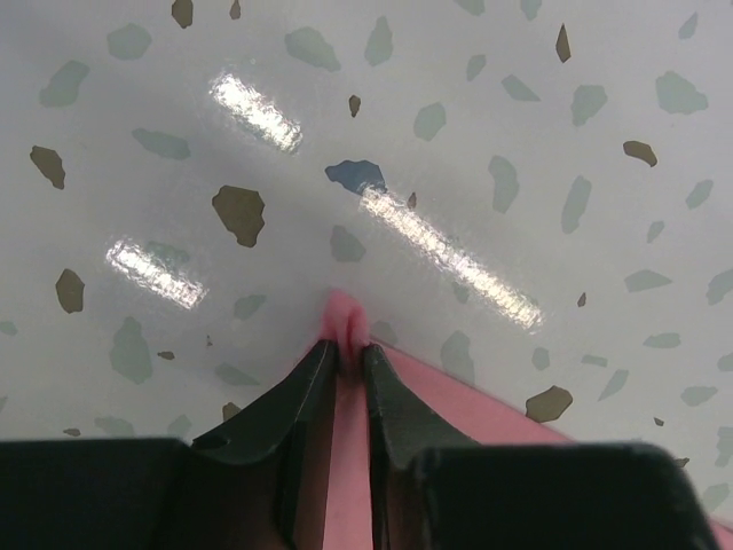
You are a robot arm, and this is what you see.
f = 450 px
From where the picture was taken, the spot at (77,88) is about 13 cm away.
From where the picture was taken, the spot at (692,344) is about 17 cm away.
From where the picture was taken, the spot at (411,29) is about 13 cm away.
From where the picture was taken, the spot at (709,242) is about 16 cm away.
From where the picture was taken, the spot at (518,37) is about 14 cm away.
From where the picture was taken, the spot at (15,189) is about 13 cm away.
